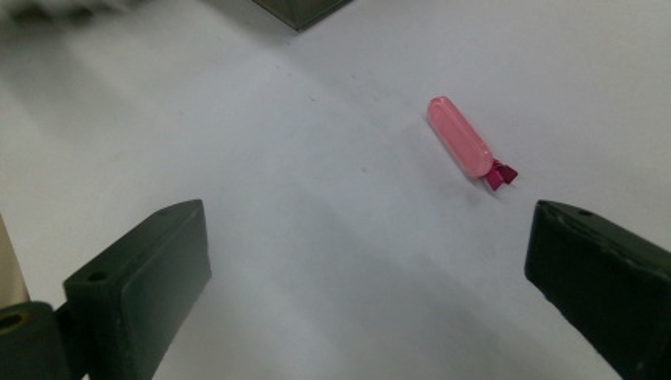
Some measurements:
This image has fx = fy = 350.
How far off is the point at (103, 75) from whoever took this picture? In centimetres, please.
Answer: 22.2 centimetres
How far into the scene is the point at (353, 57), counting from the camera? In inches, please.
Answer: 8.0 inches
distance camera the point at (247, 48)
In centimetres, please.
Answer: 21.8 centimetres
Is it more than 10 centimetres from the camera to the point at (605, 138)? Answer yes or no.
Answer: Yes
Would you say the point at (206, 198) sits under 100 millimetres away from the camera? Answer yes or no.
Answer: No
